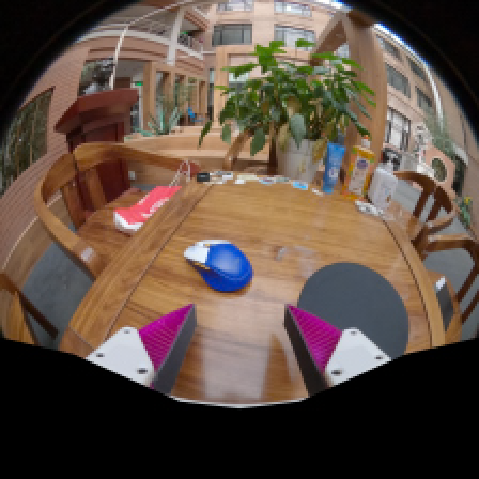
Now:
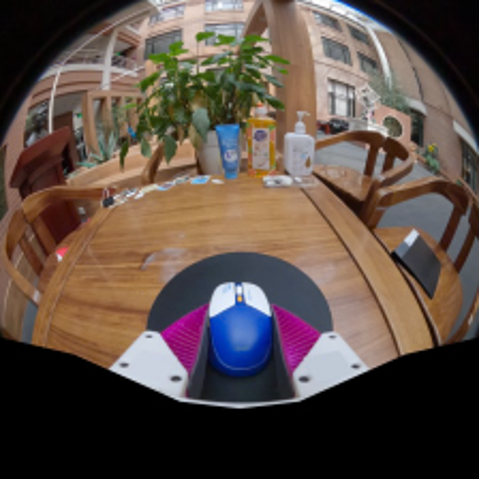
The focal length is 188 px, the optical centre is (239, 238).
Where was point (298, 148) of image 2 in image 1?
[385, 184]
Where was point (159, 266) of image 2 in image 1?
[295, 260]
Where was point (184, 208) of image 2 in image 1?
[297, 210]
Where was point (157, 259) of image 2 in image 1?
[290, 253]
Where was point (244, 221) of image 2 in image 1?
[352, 238]
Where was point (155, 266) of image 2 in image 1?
[290, 259]
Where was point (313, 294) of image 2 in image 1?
[400, 305]
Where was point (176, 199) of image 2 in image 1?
[285, 198]
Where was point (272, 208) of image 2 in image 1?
[369, 232]
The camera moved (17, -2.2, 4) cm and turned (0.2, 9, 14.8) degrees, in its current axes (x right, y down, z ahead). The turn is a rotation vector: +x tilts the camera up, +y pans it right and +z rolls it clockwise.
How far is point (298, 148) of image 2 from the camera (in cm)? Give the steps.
Same point in image 1: (385, 184)
Lens distortion: too large to triangulate
Depth by eye ≈ 46.9 cm
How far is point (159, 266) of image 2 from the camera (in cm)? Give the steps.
Same point in image 1: (295, 260)
Lens distortion: too large to triangulate
Depth by eye ≈ 26.6 cm
